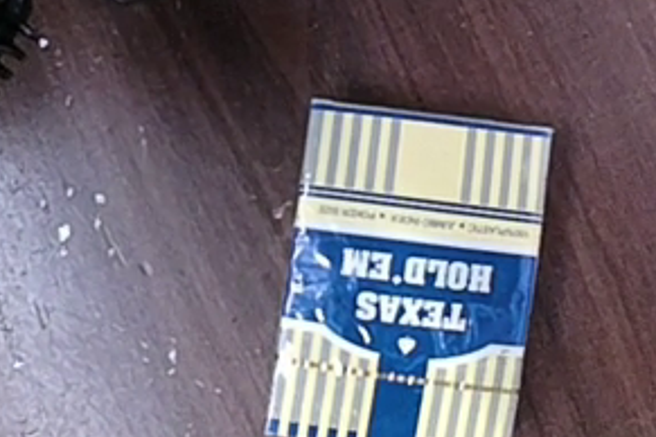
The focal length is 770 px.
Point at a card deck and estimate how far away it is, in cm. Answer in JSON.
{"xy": [411, 282], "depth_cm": 19.1}
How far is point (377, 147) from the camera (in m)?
0.199
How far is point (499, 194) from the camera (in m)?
0.192
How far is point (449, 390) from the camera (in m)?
0.185
